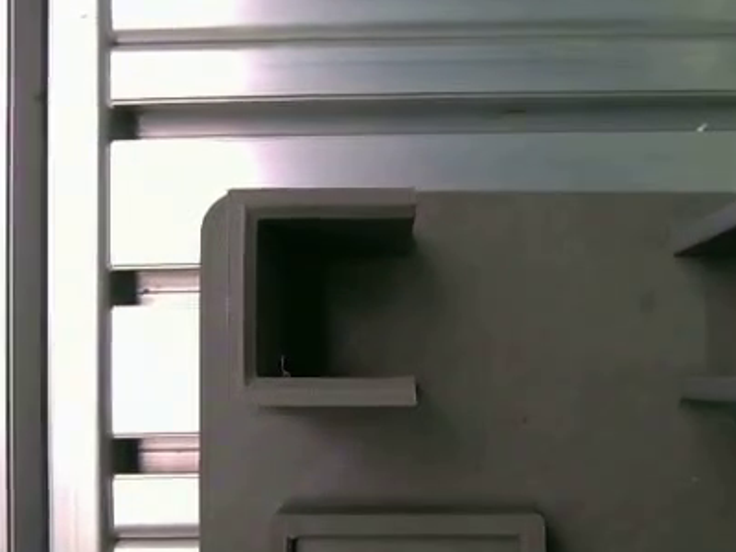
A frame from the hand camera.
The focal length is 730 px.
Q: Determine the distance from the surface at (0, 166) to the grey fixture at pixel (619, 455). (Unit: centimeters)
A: 16.0 centimetres
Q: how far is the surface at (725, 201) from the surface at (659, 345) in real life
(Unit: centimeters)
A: 3.7 centimetres
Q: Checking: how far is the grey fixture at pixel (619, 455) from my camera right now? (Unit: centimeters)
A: 16.0 centimetres
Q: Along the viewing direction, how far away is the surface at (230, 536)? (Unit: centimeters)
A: 15.9 centimetres
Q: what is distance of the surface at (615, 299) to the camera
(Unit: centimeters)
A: 16.5 centimetres
